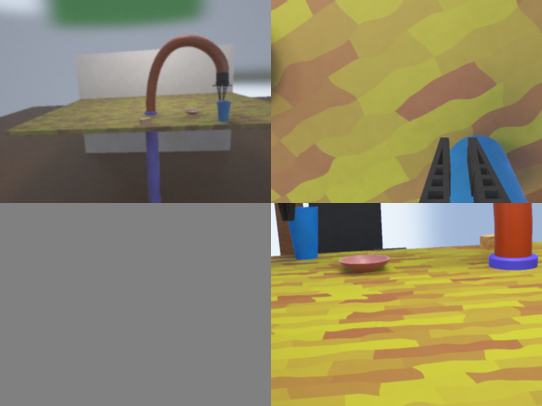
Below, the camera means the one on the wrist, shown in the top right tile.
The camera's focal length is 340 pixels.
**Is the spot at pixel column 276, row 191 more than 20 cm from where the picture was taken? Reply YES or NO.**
YES

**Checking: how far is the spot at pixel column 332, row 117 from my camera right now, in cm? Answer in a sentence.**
The spot at pixel column 332, row 117 lies at roughly 28.4 cm from the camera.

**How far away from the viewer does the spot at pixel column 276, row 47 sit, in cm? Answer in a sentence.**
The spot at pixel column 276, row 47 appears at a camera distance of 25.9 cm.

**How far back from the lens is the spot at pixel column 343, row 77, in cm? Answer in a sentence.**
The distance between the lens and the spot at pixel column 343, row 77 is 26.6 cm.

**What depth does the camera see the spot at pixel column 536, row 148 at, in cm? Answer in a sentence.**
Along the camera's viewing axis, the spot at pixel column 536, row 148 is 28.3 cm out.

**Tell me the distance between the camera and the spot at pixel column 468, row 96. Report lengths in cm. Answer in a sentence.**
The camera is separated from the spot at pixel column 468, row 96 by 26.5 cm.

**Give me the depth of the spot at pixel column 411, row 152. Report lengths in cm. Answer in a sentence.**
Seen from the camera, the spot at pixel column 411, row 152 lies at a depth of 29.4 cm.

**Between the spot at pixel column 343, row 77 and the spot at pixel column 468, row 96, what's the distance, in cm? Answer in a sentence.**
Going straight from the spot at pixel column 343, row 77 to the spot at pixel column 468, row 96 covers 9.7 cm.

